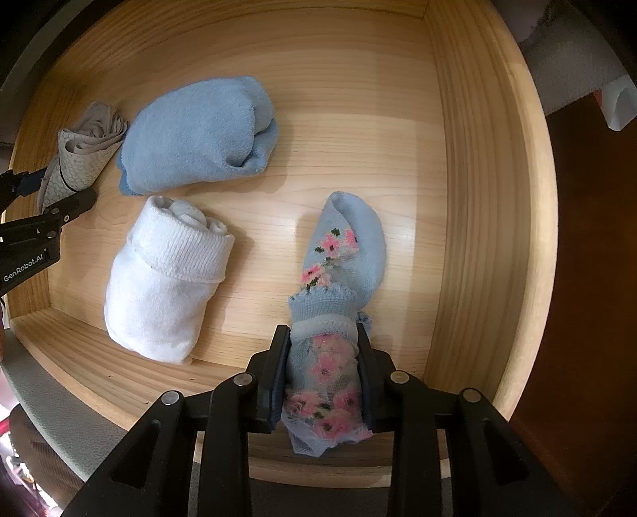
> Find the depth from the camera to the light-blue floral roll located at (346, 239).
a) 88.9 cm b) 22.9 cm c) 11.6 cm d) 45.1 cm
c)
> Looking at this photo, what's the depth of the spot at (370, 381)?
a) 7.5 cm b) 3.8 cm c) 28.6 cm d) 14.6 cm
a)
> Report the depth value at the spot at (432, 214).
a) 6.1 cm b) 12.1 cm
b)
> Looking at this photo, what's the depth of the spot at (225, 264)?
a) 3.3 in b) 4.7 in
b)
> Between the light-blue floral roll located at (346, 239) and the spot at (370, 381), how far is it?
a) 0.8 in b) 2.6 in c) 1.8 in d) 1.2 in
b)
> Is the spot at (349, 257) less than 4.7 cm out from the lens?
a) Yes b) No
b)
